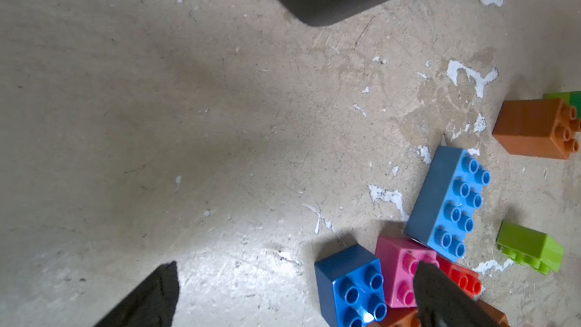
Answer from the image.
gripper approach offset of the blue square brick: 1 inch.
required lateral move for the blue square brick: Right.
